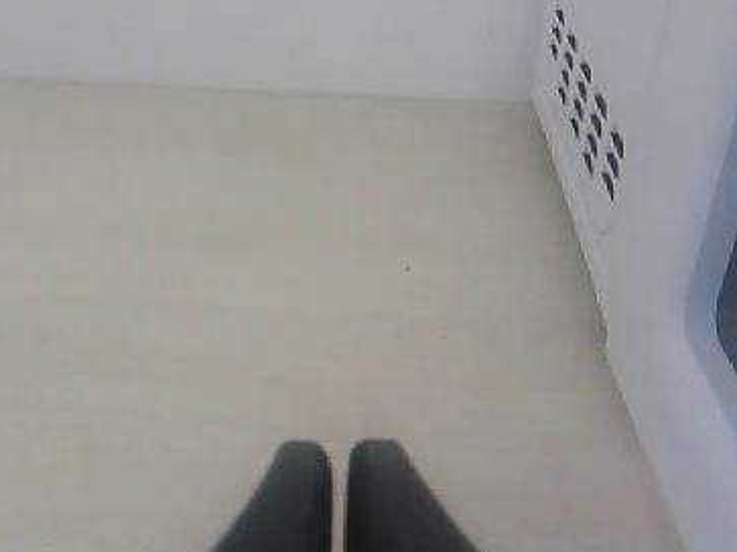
From this vantage point, how far off is point column 650, row 469 (mm)?
380 millimetres
Estimate how far point column 652, row 372 lies from point column 557, row 222 in the physical scene. Give it in mm.
168 millimetres
Let me know the depth of point column 624, row 203. Give it in mm.
425 millimetres
